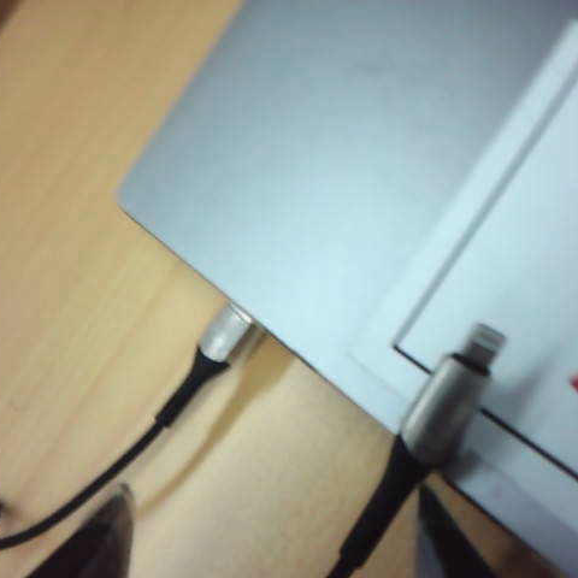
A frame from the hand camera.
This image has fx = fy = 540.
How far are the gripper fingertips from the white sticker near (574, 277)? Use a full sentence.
The separation between the fingertips and the white sticker near (574, 277) measures 0.070 meters.
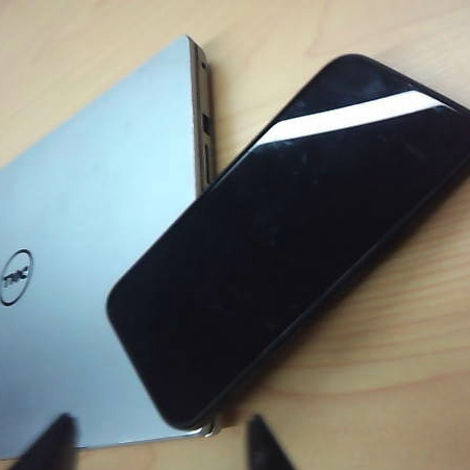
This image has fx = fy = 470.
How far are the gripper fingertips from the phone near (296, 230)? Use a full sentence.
The separation between the fingertips and the phone near (296, 230) measures 0.112 meters.
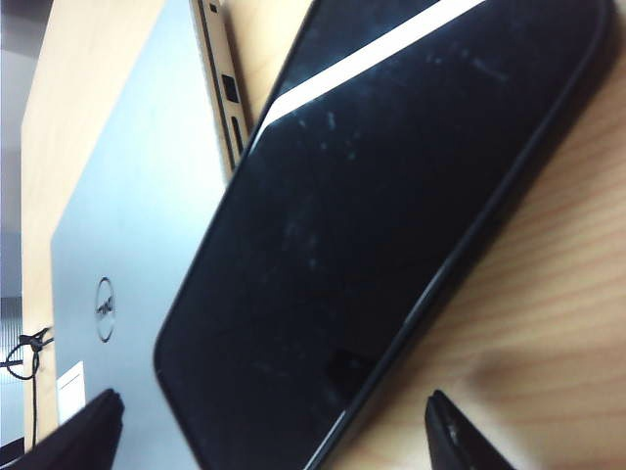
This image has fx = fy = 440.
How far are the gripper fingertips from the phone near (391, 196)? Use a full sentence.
The separation between the fingertips and the phone near (391, 196) measures 0.054 meters.
